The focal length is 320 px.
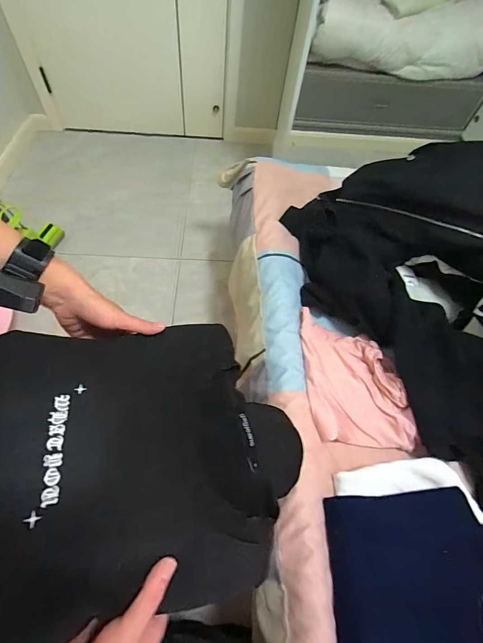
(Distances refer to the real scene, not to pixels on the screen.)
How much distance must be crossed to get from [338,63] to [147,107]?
2.868 feet

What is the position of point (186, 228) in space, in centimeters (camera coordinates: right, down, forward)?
(-22.5, -39.0, 125.0)

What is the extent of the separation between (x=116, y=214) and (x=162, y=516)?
119.5 cm

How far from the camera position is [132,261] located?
1121 millimetres

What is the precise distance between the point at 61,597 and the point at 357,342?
0.538 metres

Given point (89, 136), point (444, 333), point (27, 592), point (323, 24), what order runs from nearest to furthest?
point (27, 592), point (444, 333), point (323, 24), point (89, 136)

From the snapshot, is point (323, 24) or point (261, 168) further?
point (323, 24)

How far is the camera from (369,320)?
647 mm

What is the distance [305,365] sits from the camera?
1.940 ft

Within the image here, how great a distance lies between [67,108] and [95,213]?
2.186 ft

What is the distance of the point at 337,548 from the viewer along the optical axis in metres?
0.472

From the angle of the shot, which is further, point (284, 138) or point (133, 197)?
point (284, 138)

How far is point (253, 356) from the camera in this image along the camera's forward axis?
0.628 m

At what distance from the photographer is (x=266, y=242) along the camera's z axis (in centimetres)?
72.9

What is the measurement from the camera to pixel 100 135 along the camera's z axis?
1.462 m

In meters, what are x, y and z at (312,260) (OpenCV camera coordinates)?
(0.155, -0.142, 0.692)

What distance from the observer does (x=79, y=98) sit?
1335 millimetres

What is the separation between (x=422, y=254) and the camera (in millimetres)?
699

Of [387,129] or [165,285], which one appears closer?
[165,285]

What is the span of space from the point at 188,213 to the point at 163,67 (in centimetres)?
56.1

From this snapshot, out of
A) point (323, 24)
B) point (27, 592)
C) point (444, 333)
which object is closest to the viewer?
point (27, 592)

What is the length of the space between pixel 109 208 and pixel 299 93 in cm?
100.3

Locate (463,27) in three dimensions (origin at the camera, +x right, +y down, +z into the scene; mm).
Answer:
(921, -1226, 1192)
